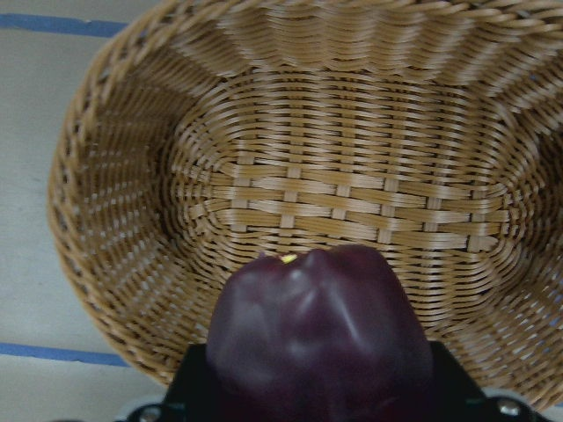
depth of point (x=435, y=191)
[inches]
10.9 in.

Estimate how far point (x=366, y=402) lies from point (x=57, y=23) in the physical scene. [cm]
28.3 cm.

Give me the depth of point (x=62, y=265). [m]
0.226 m.

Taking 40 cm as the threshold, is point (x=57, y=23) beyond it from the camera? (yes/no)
No.

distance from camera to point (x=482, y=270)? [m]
0.285 m.

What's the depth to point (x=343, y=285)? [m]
0.152 m.

